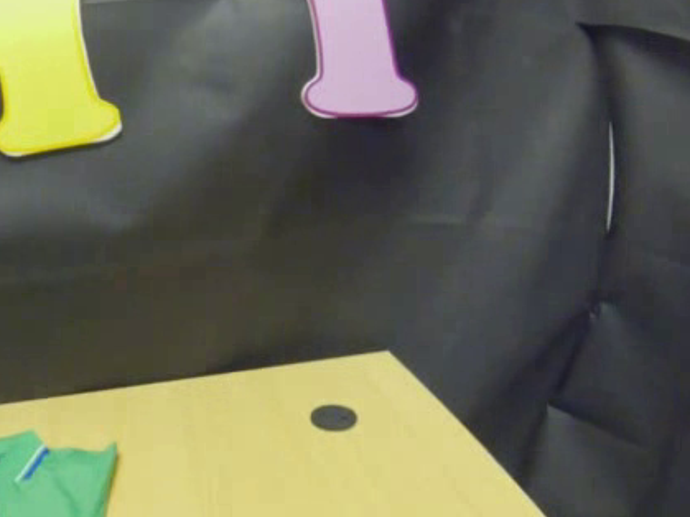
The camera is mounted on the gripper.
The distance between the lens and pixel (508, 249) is 777mm.
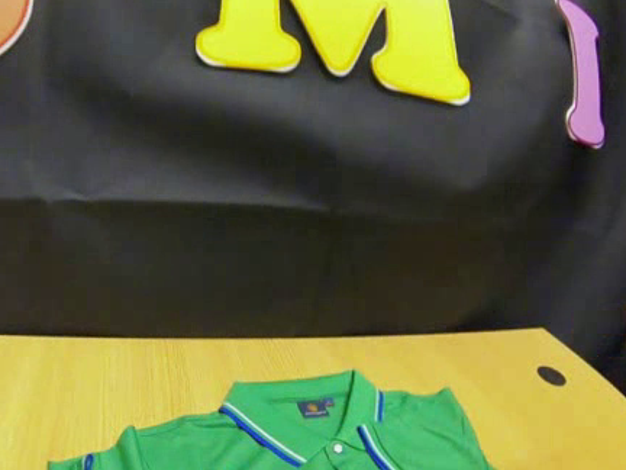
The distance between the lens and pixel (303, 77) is 478mm.
